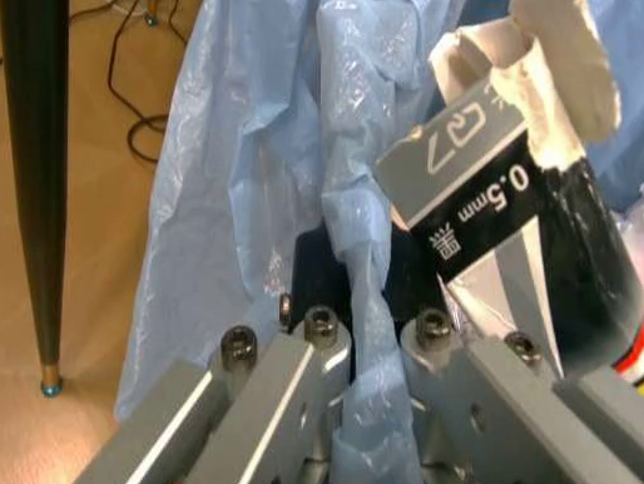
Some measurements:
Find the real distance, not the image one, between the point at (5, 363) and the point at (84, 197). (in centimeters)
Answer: About 27.8 centimeters apart.
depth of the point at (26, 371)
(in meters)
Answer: 0.709 meters from the camera.
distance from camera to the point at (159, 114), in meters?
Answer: Estimated at 0.994 meters.
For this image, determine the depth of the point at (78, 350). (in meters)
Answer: 0.749 meters.
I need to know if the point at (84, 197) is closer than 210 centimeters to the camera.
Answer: Yes
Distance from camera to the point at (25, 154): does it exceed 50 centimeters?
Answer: No
